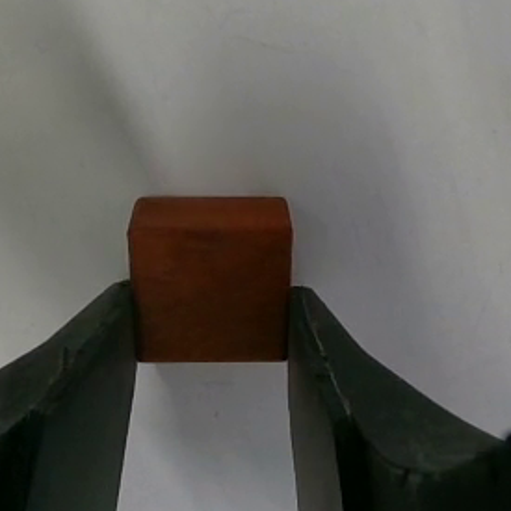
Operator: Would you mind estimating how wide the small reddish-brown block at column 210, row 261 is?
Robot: Around 3.0 cm across.
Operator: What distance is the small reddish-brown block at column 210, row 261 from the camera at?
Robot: Roughly 13.4 cm.
